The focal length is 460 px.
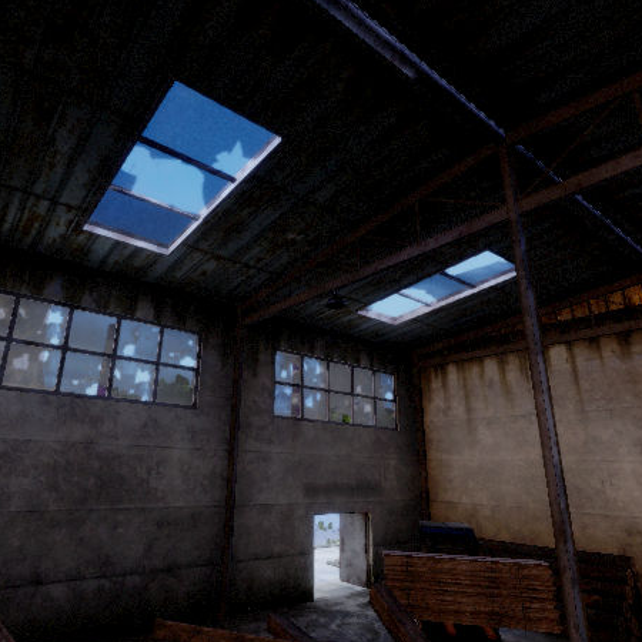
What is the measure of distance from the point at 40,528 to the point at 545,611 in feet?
30.2

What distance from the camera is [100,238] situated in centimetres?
946

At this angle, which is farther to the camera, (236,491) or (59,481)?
(236,491)

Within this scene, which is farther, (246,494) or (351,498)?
(351,498)

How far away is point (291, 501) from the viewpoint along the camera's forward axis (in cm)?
1287

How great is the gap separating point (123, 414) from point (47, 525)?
261cm

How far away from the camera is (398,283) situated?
495 inches

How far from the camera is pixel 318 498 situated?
1353cm

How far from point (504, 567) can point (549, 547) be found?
6.89 metres

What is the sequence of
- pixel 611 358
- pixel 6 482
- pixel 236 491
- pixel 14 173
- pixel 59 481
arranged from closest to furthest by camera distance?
1. pixel 14 173
2. pixel 6 482
3. pixel 59 481
4. pixel 236 491
5. pixel 611 358

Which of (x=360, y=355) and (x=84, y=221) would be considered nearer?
(x=84, y=221)

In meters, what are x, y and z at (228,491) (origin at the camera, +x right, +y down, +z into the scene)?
(-2.40, 4.35, 11.53)

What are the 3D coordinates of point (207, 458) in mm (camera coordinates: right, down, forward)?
(-2926, 3496, 11421)

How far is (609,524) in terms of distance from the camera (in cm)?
1264

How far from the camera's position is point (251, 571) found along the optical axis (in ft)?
37.9

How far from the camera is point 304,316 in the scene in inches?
560

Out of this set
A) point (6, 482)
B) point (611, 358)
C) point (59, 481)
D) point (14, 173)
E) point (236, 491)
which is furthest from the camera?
point (611, 358)

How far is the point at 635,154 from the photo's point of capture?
6226 mm

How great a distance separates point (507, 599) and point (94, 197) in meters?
10.0

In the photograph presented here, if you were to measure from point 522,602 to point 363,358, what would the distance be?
9259 mm

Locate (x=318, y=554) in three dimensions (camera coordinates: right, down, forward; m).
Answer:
(-0.19, 10.20, 20.15)

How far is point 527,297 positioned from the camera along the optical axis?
22.3 ft

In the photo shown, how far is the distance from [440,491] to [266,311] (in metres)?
9.38
